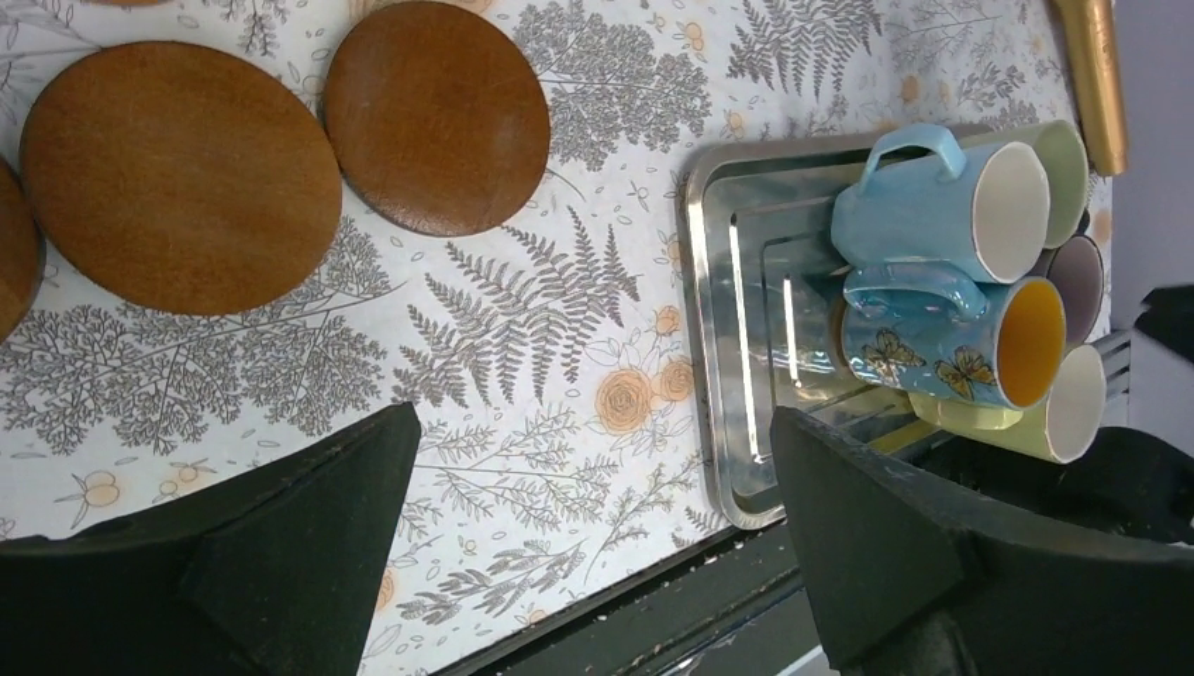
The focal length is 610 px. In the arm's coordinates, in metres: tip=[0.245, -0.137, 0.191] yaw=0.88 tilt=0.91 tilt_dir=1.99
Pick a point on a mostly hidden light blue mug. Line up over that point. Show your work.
Mostly hidden light blue mug: at (946, 210)
Spot straight below the gripper: (419, 355)
Error right in the image ≈ 0.276 m
Error up in the image ≈ 0.079 m
Image right, in the arm's axes = (cos(yaw), sin(yaw)) = (cos(0.88), sin(0.88)) = (0.637, 0.771)
Image up, in the arm's axes = (-sin(yaw), cos(yaw)) = (-0.771, 0.637)
Move = error right · image right + error up · image up = 0.276 · (0.637, 0.771) + 0.079 · (-0.771, 0.637) = (0.115, 0.263) m
New position = tip + move = (0.245, -0.137) + (0.115, 0.263) = (0.360, 0.126) m
Length of the move = √(0.115² + 0.263²) = 0.287 m
Lined up before the move (within 0.02 m)? 0.287 ≥ 0.02, so no
